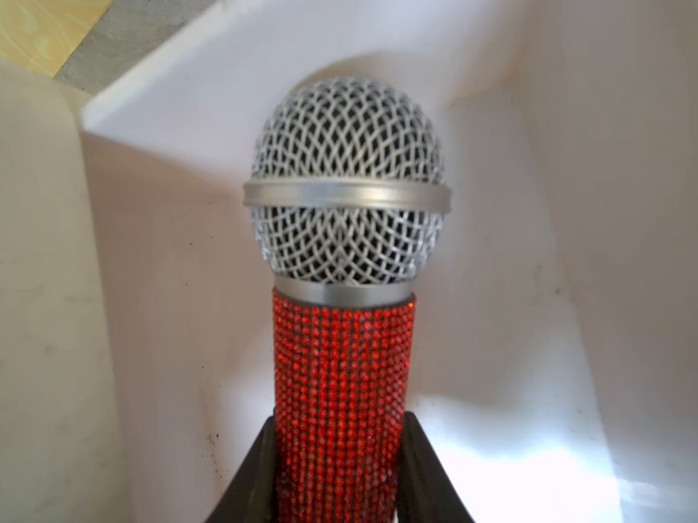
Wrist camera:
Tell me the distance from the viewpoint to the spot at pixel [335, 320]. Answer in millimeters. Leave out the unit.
64
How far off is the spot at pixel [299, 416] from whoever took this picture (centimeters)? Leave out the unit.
6.7
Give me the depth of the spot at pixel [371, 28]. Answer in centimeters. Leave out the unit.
6.9
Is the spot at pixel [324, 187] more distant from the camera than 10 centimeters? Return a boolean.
false
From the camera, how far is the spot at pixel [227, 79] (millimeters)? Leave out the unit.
74
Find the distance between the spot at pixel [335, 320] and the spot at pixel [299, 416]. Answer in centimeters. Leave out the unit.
2.3
